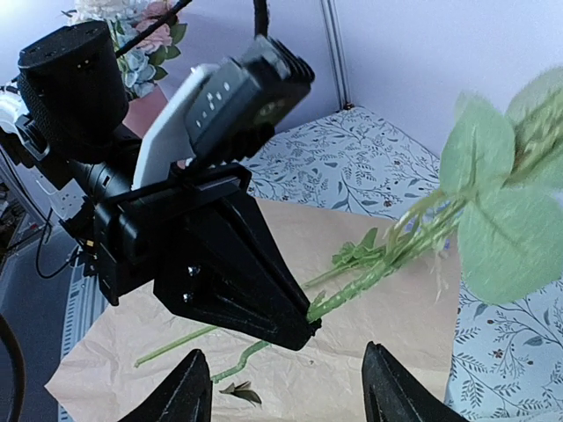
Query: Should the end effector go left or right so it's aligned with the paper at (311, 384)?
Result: right
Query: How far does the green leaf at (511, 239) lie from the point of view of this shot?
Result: about 59 millimetres
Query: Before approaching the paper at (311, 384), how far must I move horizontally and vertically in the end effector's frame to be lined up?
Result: 35 millimetres right, then 246 millimetres down
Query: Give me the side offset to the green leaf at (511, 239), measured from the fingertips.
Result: 55 millimetres right
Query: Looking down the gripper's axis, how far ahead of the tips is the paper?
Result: about 140 millimetres
